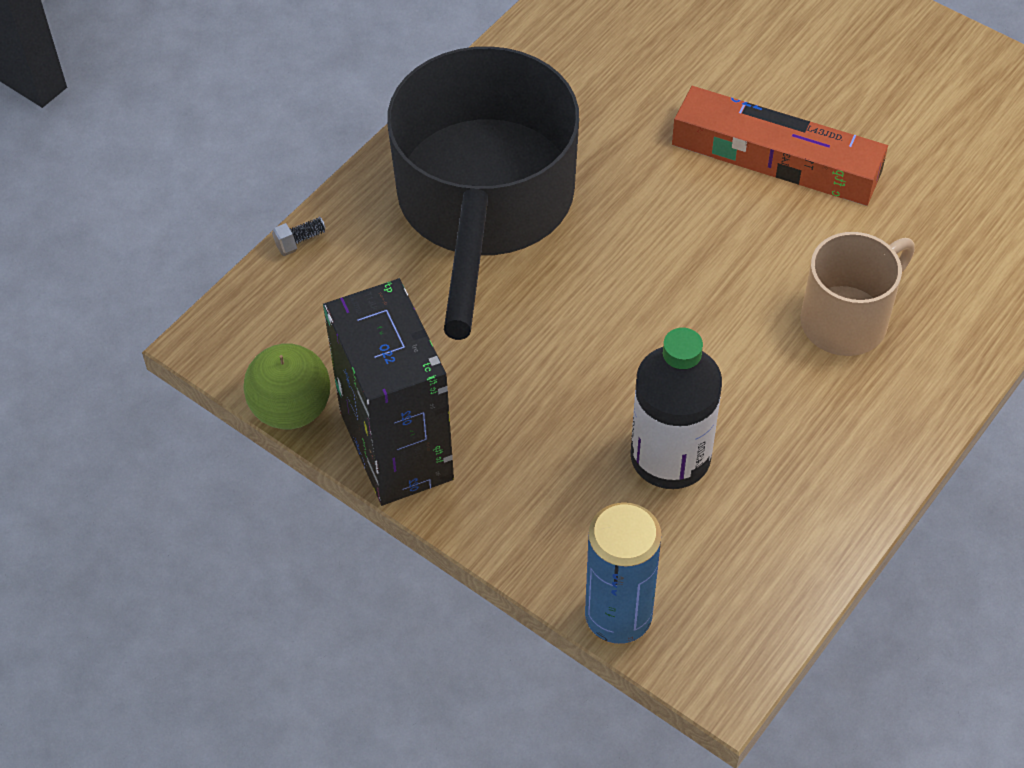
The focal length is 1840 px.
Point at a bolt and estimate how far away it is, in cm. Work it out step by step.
Pixel: (296, 234)
Edges: (276, 243), (323, 224)
Apparent span = √((323 - 276)² + (243 - 224)²) = 51 px
Actual span ≈ 4.7 cm
Depth = focal length × actual span / apparent span = 1840 × 4.7 / 51 = 169.6 cm
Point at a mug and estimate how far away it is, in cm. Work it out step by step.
Pixel: (855, 279)
Edges: (829, 352), (869, 235)
Apparent span = √((869 - 829)² + (352 - 235)²) = 124 px
Actual span ≈ 10.6 cm
Depth = focal length × actual span / apparent span = 1840 × 10.6 / 124 = 157.3 cm
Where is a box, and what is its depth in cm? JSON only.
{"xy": [390, 390], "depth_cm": 138.6}
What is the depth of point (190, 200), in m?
2.87
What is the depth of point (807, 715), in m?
2.37
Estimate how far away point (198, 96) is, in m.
2.99
